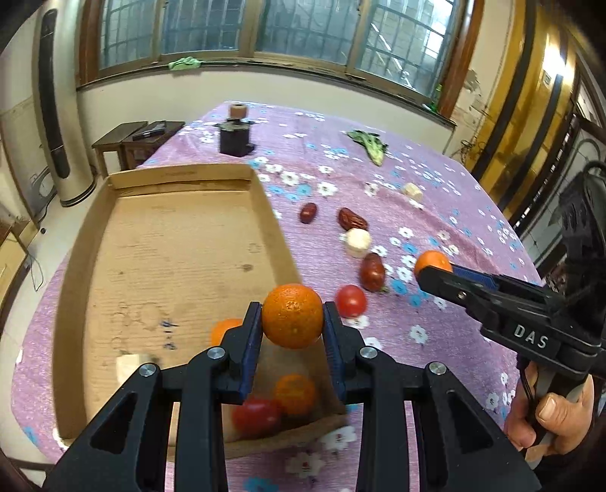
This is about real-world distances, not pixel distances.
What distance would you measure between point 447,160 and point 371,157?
46.9 cm

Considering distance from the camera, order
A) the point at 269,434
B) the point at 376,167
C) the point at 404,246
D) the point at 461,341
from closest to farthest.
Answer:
the point at 269,434 → the point at 461,341 → the point at 404,246 → the point at 376,167

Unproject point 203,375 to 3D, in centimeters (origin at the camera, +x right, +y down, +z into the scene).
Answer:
(-2.9, 4.2, 6.4)

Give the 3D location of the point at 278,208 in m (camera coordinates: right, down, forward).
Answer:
(-0.017, -0.052, 0.304)

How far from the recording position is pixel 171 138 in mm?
389

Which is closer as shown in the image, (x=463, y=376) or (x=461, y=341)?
(x=463, y=376)

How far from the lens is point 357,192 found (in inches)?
14.06

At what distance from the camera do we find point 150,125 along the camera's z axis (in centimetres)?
111.7

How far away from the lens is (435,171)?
552 mm

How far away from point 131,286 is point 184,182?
0.16 m

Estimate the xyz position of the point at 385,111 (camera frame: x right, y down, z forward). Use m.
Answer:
(0.565, -0.822, 1.143)

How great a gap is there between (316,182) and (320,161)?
0.354 feet

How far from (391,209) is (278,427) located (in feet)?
1.06

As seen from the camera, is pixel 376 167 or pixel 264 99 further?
pixel 264 99

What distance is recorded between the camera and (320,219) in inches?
11.93

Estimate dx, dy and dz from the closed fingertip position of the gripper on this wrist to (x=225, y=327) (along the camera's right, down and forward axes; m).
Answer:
(-0.045, 0.020, 0.020)

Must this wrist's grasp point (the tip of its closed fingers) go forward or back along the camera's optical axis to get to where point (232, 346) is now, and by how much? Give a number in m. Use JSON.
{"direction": "back", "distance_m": 0.048}

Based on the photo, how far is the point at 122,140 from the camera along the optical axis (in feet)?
3.19

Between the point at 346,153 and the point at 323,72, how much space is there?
37.45 inches

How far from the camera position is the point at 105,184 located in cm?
21.2

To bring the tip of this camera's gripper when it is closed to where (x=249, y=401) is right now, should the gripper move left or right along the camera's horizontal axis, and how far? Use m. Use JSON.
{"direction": "left", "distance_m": 0.027}

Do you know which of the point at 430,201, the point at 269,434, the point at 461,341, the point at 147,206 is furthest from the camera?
the point at 430,201

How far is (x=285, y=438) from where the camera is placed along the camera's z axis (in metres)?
0.11

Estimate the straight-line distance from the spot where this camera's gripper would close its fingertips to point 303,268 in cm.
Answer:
11.4

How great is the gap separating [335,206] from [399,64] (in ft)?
5.04

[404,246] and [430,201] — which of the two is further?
[430,201]

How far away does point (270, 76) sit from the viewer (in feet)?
3.43
